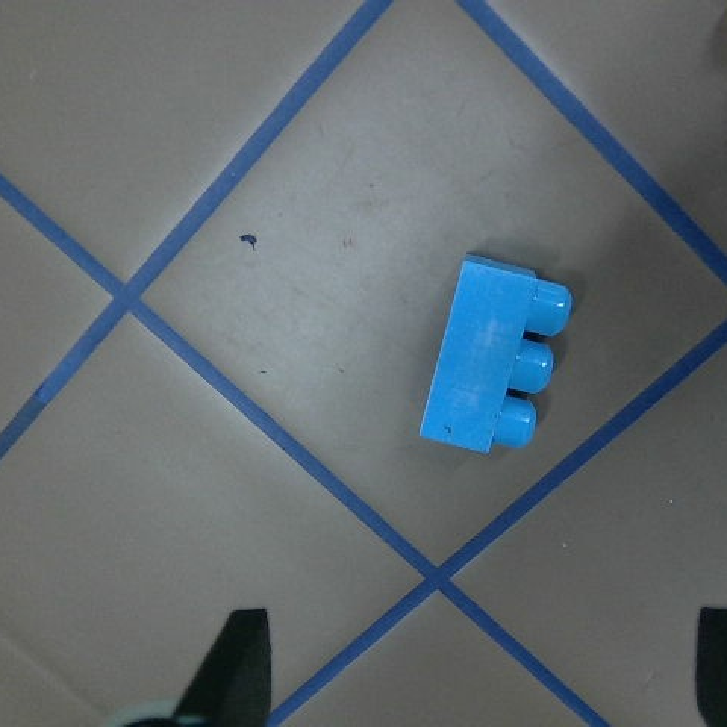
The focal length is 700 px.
Figure out the distance from the fingertips to the block at (492, 362).
Around 19.9 cm, I'd say.
